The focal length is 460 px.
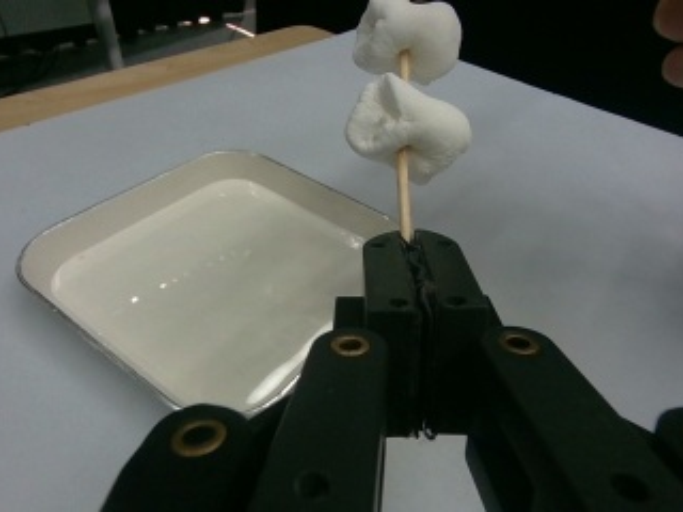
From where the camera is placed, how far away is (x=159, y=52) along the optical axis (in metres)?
2.071

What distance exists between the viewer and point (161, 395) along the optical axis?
175mm

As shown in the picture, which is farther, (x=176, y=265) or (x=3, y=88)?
(x=3, y=88)

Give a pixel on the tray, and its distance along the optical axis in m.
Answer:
(103, 218), 0.253 m

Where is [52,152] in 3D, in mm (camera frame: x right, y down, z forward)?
(-193, -69, 317)

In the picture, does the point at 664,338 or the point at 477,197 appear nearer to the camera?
the point at 664,338

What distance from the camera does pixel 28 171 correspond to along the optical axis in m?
0.299

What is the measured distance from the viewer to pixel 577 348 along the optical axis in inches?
9.01

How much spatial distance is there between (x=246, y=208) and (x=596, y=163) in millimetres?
289

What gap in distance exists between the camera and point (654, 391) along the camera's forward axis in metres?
0.214

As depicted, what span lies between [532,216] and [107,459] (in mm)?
276

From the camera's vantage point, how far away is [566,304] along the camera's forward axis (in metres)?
0.252

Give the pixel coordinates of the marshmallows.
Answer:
(406, 126)

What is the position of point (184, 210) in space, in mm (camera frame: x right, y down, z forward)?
(-93, -27, 281)

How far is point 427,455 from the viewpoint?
7.21 inches

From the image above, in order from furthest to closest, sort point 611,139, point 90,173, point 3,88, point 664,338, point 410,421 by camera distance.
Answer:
1. point 3,88
2. point 611,139
3. point 90,173
4. point 664,338
5. point 410,421

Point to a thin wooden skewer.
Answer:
(402, 186)

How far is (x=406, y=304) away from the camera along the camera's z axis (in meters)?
0.079

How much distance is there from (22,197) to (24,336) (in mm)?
110

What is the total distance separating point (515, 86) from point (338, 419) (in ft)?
1.676
